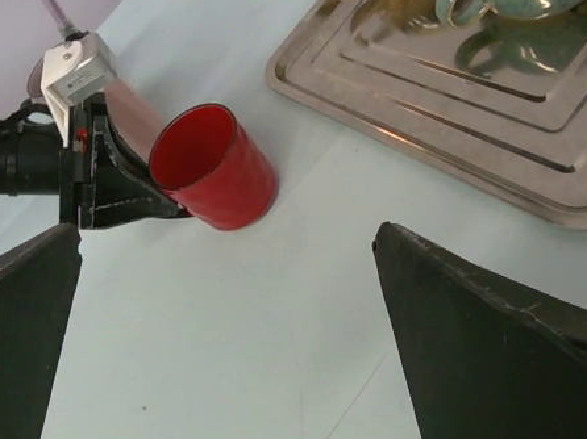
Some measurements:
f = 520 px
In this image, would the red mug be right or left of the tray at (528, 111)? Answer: left
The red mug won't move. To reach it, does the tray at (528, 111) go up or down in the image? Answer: down
